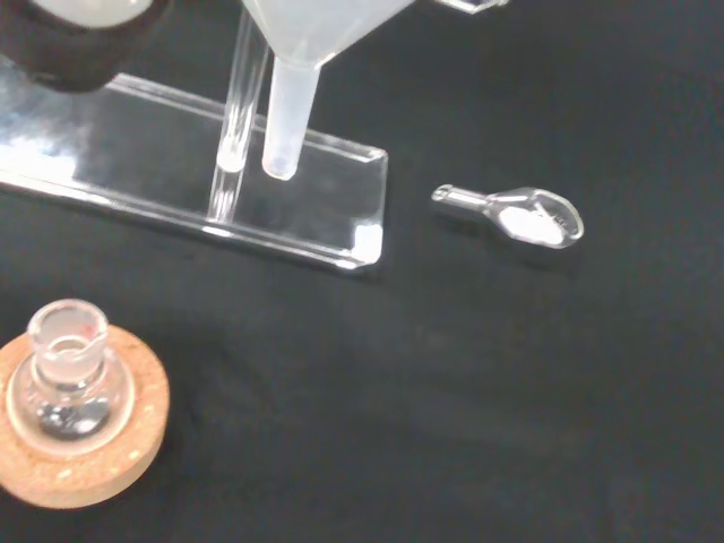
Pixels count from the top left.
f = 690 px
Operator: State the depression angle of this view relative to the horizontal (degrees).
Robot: 53°
